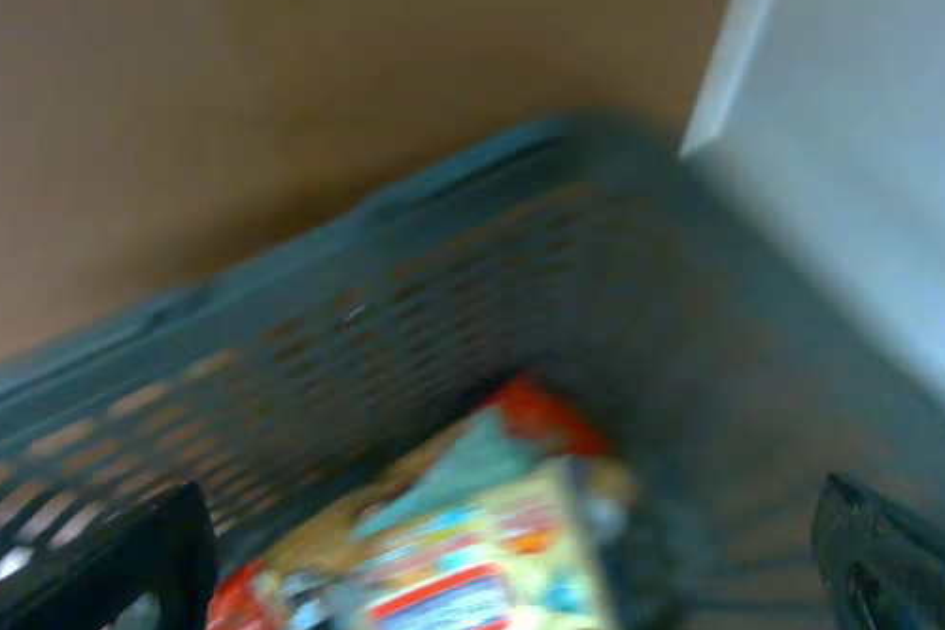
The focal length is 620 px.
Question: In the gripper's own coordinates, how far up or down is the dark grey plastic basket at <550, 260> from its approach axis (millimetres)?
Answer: Down 79 mm.

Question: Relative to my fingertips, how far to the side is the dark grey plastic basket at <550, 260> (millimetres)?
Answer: Right 20 mm.

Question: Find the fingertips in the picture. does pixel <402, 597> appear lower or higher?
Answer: Lower.

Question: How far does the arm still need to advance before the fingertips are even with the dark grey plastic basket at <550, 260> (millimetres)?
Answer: About 291 mm.

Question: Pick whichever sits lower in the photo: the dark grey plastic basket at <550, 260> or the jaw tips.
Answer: The jaw tips.

